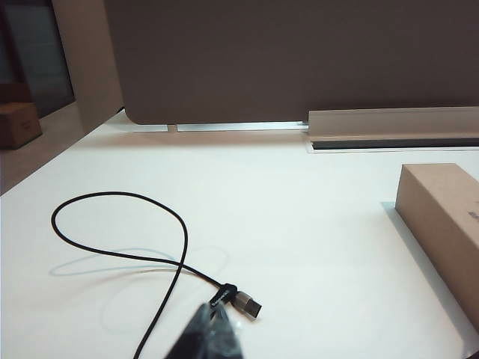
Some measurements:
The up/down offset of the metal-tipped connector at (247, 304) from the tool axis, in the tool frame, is 7in down.
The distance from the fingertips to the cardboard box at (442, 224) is 12in.
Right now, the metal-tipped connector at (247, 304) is 9in from the gripper tips.
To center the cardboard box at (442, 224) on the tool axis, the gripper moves 8in right and 5in down.
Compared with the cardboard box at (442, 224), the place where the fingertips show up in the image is lower.
